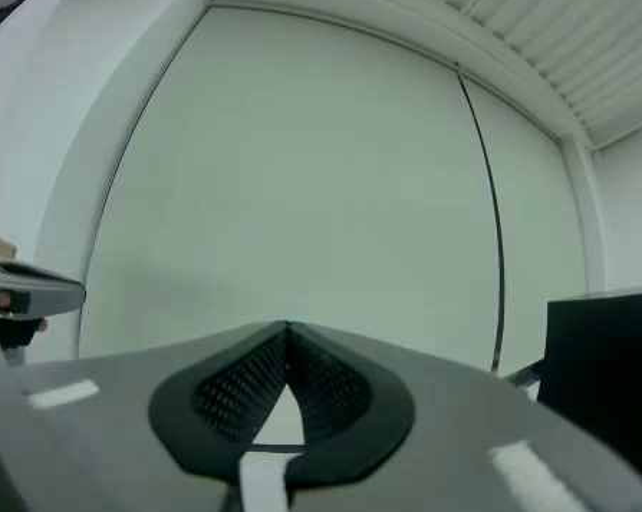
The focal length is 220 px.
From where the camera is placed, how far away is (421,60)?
101.6 centimetres

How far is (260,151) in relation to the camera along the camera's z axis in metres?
0.684

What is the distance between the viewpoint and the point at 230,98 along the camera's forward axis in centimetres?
66.4

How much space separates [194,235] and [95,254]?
14.49 inches

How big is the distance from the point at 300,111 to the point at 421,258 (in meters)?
0.757

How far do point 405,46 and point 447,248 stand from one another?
129.6cm

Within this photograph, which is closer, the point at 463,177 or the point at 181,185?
the point at 181,185

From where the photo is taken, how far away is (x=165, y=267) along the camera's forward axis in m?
0.571

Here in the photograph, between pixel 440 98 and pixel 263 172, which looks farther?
pixel 440 98

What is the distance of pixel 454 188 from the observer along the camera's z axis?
36.71 inches

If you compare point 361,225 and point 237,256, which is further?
point 361,225

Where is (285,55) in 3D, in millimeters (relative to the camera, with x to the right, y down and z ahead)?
(-141, -943, 751)

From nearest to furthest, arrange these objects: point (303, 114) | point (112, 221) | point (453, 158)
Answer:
point (112, 221) → point (303, 114) → point (453, 158)

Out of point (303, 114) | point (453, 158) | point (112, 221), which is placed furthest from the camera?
point (453, 158)

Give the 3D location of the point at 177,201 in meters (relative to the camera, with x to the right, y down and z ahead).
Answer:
(-0.464, -0.166, 0.593)

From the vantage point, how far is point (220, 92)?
653 mm

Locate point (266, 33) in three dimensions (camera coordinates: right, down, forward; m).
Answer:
(-0.244, -1.131, 0.736)

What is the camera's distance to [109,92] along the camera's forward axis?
38.2cm

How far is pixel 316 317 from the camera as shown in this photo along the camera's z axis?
699 mm

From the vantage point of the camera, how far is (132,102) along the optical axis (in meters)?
0.511

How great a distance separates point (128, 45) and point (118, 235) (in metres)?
0.725

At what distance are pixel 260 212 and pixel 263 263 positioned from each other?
0.535 ft

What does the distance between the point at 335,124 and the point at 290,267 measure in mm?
598
